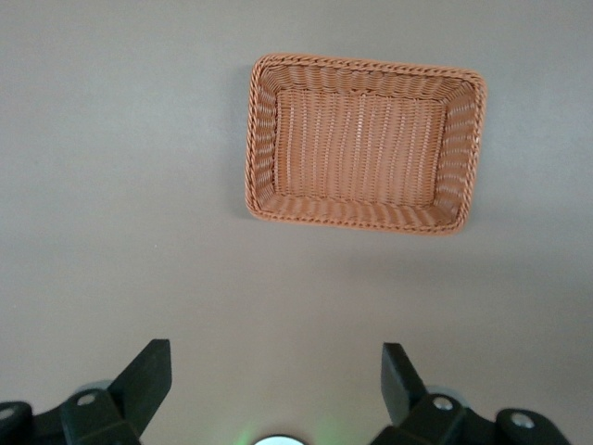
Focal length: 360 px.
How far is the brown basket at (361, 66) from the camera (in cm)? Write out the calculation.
Actual span ≈ 34.5 cm
Opposite edges: (246, 133), (478, 155)
Span in the image = sqrt((478 - 246)^2 + (155 - 133)^2) = 233 px
Depth = focal length * actual span / span in the image = 360 * 34.5 / 233 = 53.3 cm
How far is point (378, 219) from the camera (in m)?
0.573
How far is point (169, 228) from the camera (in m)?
0.634
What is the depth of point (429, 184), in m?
0.601
